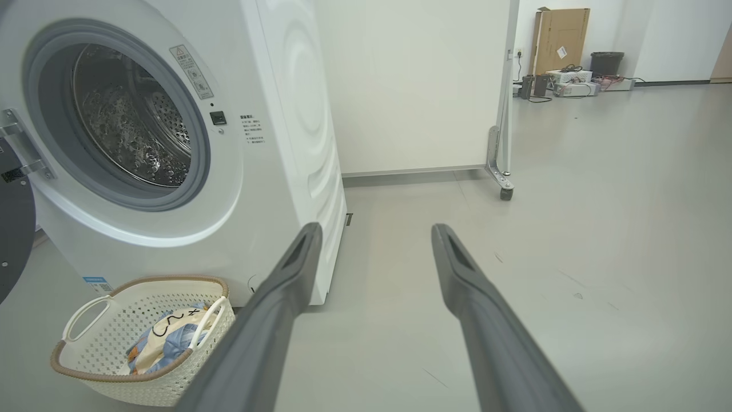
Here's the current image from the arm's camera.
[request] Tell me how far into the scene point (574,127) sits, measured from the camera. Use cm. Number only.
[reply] 158
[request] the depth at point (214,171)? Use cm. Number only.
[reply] 49
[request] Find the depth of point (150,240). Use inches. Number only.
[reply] 22
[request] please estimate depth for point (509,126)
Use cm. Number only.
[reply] 102
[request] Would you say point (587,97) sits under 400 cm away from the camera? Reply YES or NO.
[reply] YES.
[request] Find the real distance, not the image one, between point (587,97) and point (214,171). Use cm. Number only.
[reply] 273
